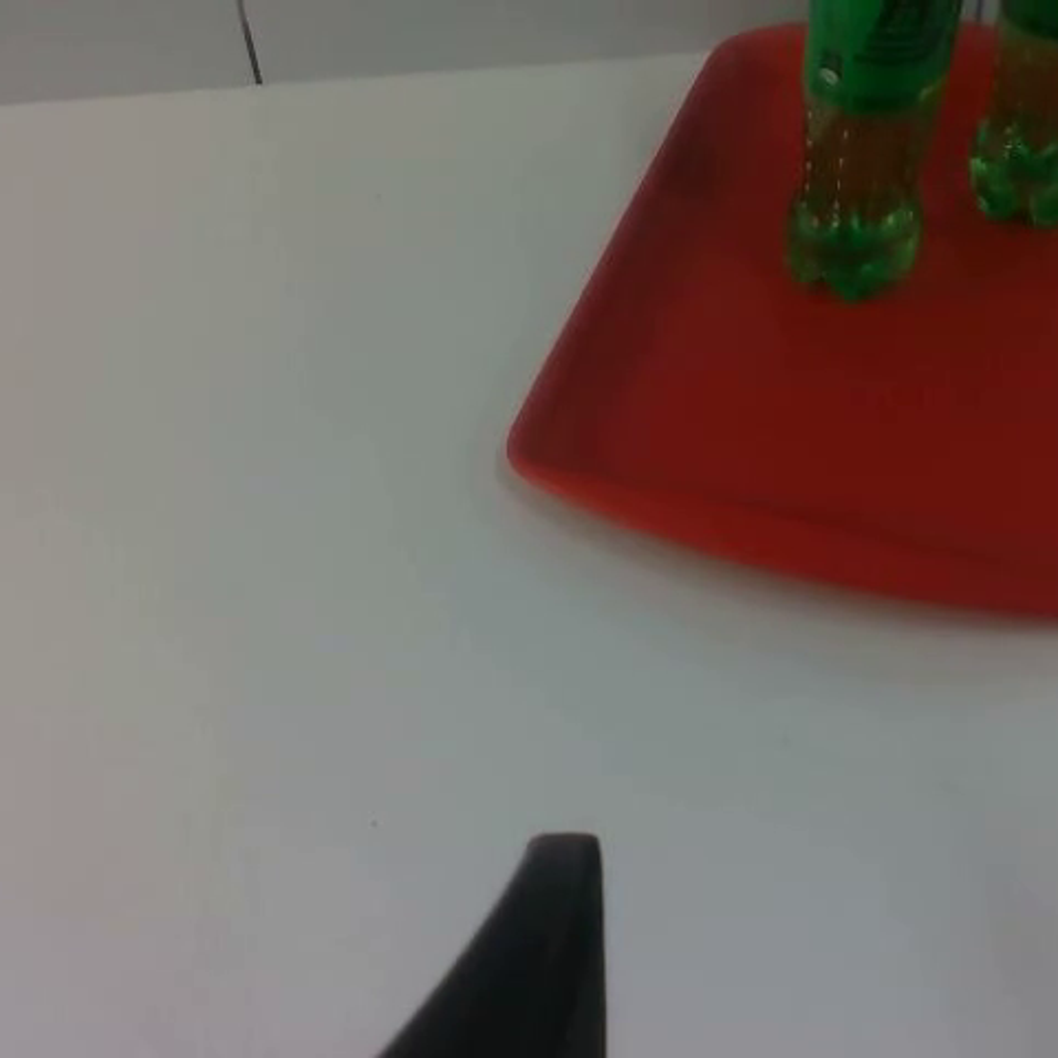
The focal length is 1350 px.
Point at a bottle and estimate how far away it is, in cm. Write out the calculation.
Pixel: (876, 54)
Opposite edges: (805, 137), (923, 152)
Size in pixels = sqrt((923 - 805)**2 + (152 - 137)**2) = 119 px
Actual size ~ 4.9 cm
Distance = focal length * actual size / size in pixels = 1350 * 4.9 / 119 = 55.6 cm
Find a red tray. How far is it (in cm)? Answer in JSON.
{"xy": [964, 439], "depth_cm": 55.2}
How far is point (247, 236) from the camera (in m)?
0.64
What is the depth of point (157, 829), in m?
0.44
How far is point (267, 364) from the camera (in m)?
0.58
